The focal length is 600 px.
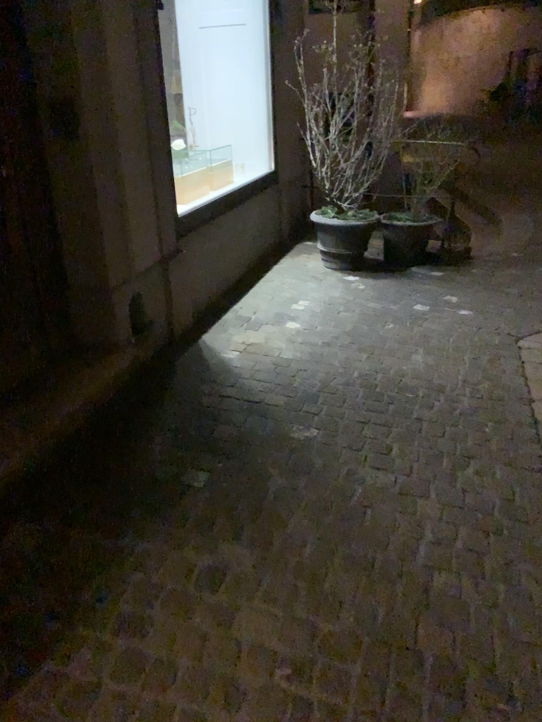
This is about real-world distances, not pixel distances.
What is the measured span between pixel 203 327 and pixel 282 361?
2.33ft

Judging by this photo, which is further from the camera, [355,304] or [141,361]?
[355,304]

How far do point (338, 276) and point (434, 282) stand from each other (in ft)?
2.44

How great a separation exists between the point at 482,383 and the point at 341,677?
187cm

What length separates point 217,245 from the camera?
13.2 ft

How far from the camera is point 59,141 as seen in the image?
2545mm

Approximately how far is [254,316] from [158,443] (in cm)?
155

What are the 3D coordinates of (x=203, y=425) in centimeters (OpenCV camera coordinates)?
(-28, 31, 255)

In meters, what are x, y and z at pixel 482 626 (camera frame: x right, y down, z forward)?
(0.58, 0.75, 1.63)

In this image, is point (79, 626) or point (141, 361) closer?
point (79, 626)

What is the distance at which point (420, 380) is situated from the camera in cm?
300

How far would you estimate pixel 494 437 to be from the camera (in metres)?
2.53

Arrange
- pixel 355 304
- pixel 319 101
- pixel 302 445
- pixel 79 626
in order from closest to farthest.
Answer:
1. pixel 79 626
2. pixel 302 445
3. pixel 355 304
4. pixel 319 101

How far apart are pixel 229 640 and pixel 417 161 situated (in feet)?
13.2

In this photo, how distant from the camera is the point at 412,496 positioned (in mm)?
2143

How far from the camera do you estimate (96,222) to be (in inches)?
105

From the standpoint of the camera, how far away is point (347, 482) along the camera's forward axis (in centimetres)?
221

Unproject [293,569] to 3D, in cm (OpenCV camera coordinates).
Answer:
(7, 65, 180)

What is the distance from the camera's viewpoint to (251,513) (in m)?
2.04

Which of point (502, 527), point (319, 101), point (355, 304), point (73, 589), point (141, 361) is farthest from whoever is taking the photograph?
point (319, 101)

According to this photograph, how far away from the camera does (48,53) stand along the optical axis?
2398 mm

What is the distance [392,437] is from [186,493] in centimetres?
91
